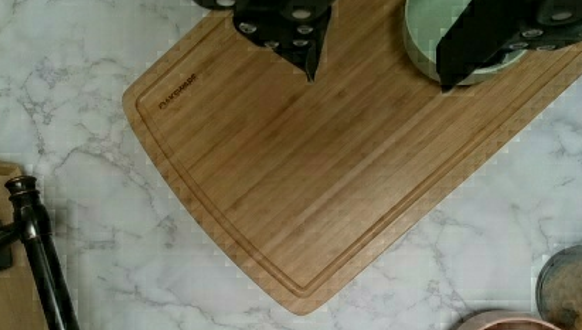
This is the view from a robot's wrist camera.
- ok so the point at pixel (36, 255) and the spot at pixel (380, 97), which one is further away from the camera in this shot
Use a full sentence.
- Of the two, the point at pixel (36, 255) and the spot at pixel (380, 97), the farther is the spot at pixel (380, 97).
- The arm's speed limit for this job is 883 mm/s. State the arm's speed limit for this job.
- The arm's speed limit for this job is 883 mm/s.
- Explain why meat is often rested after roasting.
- Resting helps the meat hold on to its juices when it is sliced.
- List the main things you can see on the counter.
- Wooden board, green bowl, black rod-like object, round containers
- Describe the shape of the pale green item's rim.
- Round
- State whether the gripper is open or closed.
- Open
